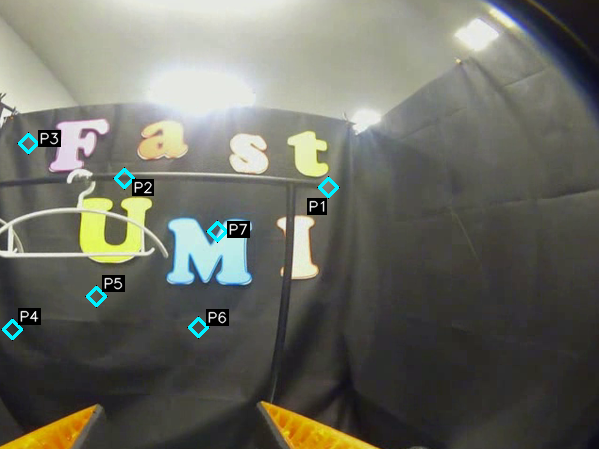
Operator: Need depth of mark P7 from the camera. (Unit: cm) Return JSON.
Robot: {"value_cm": 118.2}
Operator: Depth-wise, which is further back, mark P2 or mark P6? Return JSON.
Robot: {"value": "mark P6"}
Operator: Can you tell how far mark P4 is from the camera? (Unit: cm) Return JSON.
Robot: {"value_cm": 69.7}
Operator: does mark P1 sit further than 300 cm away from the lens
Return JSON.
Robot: {"value": false}
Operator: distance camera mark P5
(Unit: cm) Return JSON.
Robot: {"value_cm": 89.7}
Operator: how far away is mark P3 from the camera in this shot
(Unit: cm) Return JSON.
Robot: {"value_cm": 95.9}
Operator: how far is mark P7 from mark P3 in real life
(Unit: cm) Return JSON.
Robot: {"value_cm": 104.9}
